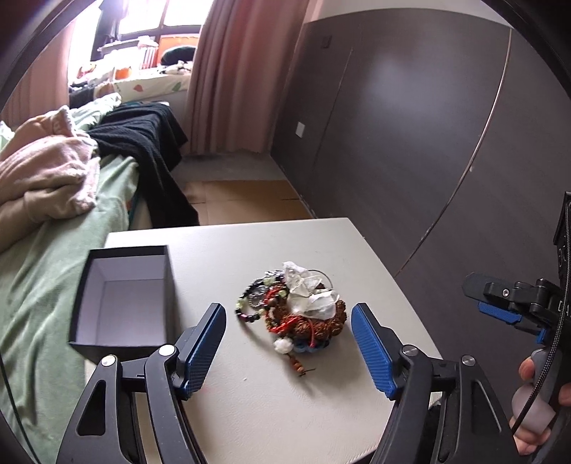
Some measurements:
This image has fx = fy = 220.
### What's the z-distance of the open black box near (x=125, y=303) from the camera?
Around 195 millimeters.

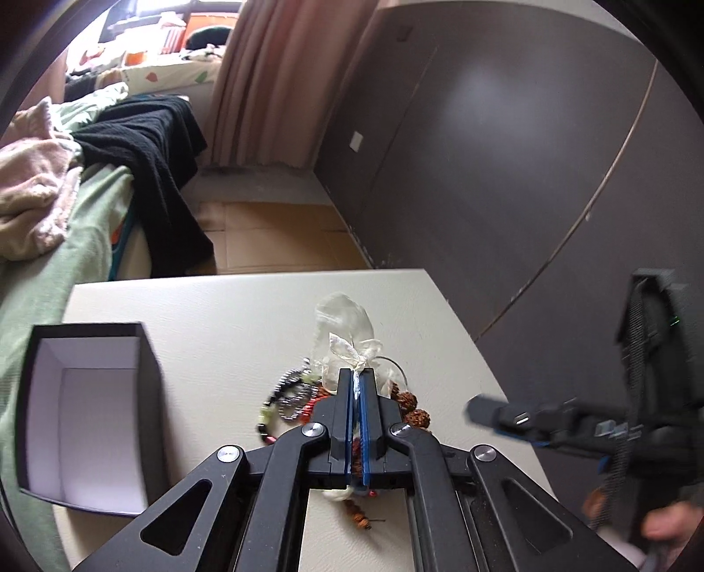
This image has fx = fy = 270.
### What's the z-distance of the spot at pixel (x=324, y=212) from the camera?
Around 1248 millimeters.

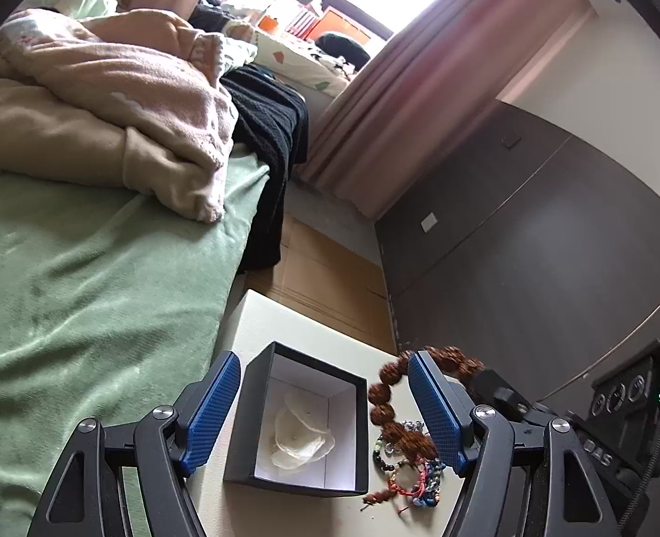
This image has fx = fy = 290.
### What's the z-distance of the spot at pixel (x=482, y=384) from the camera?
Around 145 millimeters.

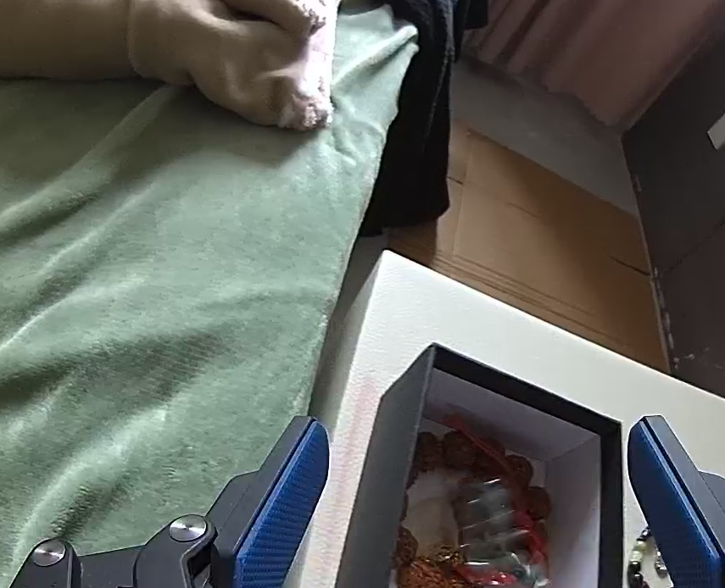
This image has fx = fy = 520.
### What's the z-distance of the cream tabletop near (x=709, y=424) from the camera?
Around 317 millimeters.

